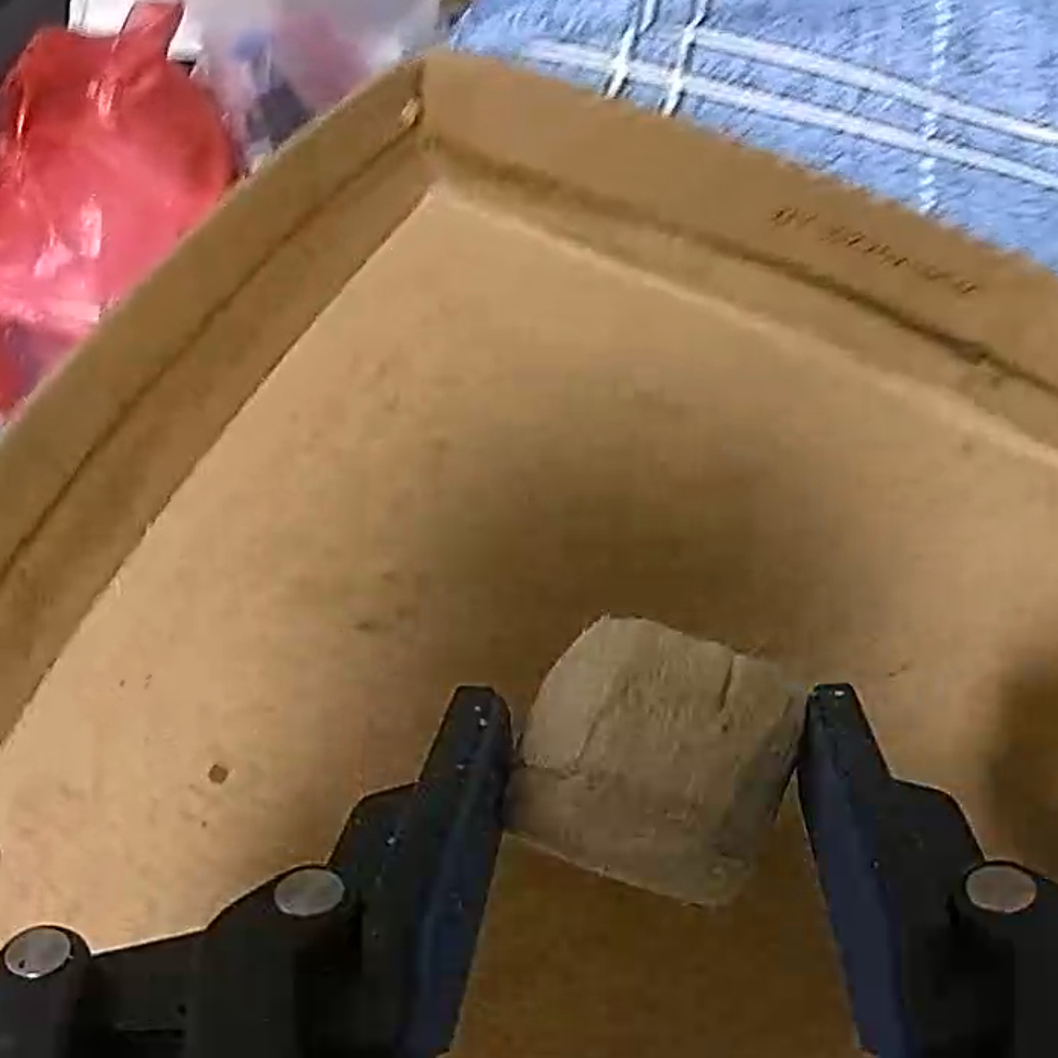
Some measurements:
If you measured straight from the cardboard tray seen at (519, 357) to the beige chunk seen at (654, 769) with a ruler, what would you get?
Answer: approximately 10.1 centimetres
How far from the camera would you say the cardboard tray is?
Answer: approximately 18.3 centimetres
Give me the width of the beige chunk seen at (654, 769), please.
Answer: approximately 3.2 centimetres
